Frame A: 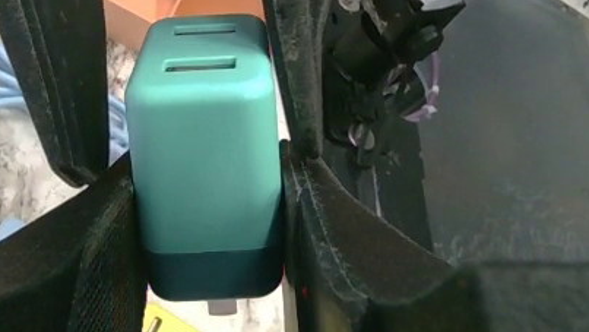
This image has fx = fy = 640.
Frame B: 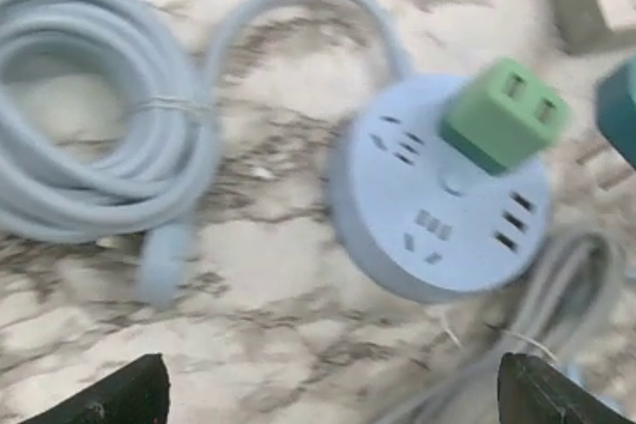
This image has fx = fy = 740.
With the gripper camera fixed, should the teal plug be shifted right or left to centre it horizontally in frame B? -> Left
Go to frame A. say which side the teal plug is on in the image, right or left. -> Left
